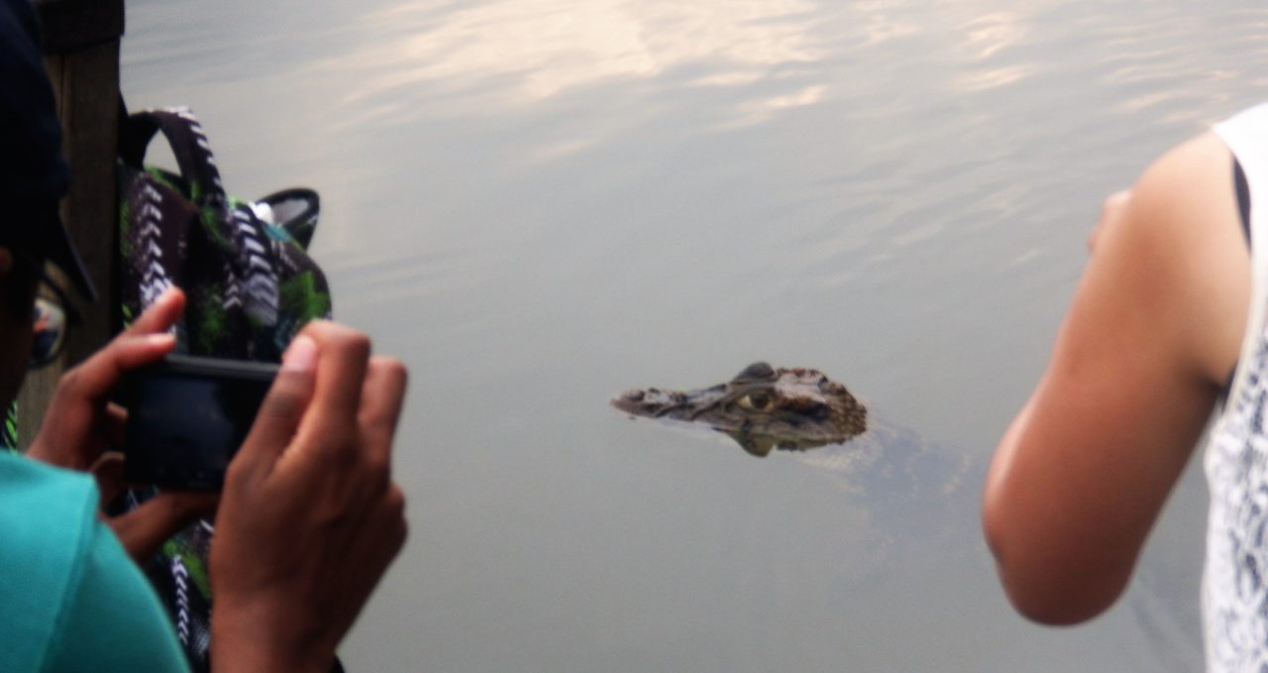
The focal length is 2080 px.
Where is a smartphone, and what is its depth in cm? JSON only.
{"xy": [189, 419], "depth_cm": 121.0}
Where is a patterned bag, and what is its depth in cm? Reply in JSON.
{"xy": [218, 287], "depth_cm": 159.1}
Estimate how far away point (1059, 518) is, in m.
1.218
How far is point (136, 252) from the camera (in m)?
1.589
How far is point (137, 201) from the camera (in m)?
1.592
